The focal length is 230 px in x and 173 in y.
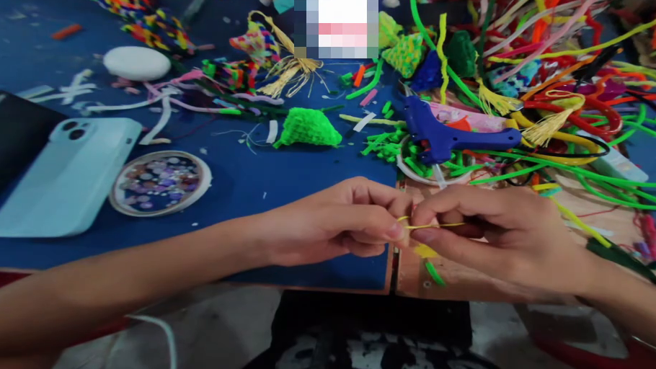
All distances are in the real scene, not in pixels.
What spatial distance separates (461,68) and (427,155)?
0.153 meters

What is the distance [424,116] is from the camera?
0.221 m

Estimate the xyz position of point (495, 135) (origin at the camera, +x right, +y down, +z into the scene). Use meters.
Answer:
(0.167, -0.065, 0.199)

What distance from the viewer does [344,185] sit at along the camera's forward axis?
0.509 ft

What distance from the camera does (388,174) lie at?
23.3 cm

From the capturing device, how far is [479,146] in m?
0.205

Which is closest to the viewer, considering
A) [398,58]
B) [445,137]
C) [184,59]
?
[445,137]

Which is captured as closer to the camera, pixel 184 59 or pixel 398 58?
pixel 398 58

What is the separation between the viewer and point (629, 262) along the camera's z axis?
0.548 feet

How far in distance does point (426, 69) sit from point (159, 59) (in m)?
0.313

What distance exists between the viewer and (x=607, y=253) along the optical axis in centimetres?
17.3

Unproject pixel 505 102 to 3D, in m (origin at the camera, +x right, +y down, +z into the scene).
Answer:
(0.206, -0.129, 0.225)

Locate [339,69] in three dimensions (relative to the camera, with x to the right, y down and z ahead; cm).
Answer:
(1.5, -19.8, 29.7)

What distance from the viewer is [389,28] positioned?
257mm

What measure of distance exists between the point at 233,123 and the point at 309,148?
0.306 ft

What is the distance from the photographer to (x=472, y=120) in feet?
0.775

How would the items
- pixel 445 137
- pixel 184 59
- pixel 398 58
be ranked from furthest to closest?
pixel 184 59 → pixel 398 58 → pixel 445 137

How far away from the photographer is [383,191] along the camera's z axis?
5.65 inches

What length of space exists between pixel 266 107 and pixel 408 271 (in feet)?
0.910

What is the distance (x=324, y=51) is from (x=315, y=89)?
0.142 meters

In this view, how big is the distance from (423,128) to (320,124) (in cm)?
10.3

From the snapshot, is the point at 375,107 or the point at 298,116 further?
the point at 375,107
